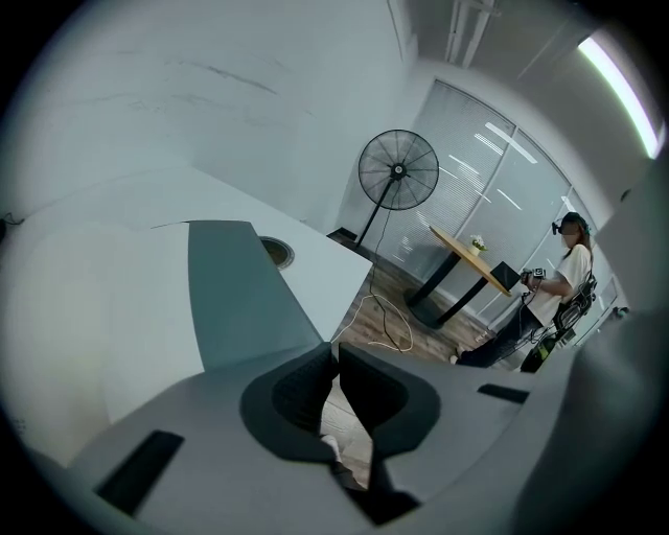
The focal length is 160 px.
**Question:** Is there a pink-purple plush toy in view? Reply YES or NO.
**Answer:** NO

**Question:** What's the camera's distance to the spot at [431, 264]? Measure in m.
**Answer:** 2.02

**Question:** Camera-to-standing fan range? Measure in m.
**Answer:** 1.36

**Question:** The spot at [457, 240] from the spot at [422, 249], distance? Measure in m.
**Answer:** 0.48

